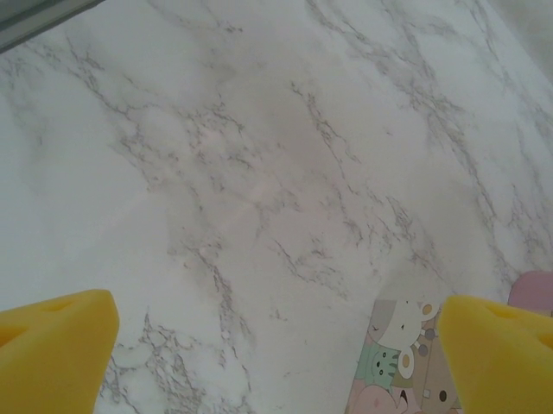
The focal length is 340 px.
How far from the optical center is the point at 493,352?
2.86 inches

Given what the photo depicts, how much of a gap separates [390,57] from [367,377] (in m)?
0.314

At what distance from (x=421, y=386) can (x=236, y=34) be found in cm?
31.4

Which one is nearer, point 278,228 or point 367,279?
point 278,228

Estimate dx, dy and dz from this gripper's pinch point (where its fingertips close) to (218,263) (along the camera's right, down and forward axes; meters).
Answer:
(-0.044, 0.014, 0.160)

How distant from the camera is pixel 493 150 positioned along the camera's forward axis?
0.390 metres

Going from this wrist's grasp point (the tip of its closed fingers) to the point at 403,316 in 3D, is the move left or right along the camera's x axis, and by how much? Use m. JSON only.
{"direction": "right", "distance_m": 0.100}

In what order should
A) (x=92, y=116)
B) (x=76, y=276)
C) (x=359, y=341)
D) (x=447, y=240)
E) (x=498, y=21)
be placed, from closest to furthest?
(x=76, y=276), (x=92, y=116), (x=359, y=341), (x=447, y=240), (x=498, y=21)

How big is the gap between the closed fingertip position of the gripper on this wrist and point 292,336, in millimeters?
186

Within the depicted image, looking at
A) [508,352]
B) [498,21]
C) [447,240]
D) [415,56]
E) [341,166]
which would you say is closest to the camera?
[508,352]

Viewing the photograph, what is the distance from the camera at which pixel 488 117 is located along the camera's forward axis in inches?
15.64

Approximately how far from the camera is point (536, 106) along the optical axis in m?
0.435

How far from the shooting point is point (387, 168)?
32.9 cm

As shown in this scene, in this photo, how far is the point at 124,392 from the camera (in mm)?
219

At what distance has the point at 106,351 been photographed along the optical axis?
9.2cm

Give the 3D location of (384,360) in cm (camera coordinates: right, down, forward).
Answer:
(8.6, 12.0, 26.2)

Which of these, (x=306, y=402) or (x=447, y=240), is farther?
(x=447, y=240)

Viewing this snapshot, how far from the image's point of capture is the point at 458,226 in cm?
34.9

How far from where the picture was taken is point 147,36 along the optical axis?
268 millimetres

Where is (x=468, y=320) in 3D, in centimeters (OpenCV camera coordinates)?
(4.8, 2.8, 8.2)

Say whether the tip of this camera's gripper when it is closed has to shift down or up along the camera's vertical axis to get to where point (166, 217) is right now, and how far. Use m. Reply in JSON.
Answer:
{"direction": "up", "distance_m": 0.021}

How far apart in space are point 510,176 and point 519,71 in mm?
155

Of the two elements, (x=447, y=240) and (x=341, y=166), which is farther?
(x=447, y=240)

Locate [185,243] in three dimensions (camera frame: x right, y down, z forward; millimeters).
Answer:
(-66, 28, 250)

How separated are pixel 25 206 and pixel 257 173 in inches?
6.43

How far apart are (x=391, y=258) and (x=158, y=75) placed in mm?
256
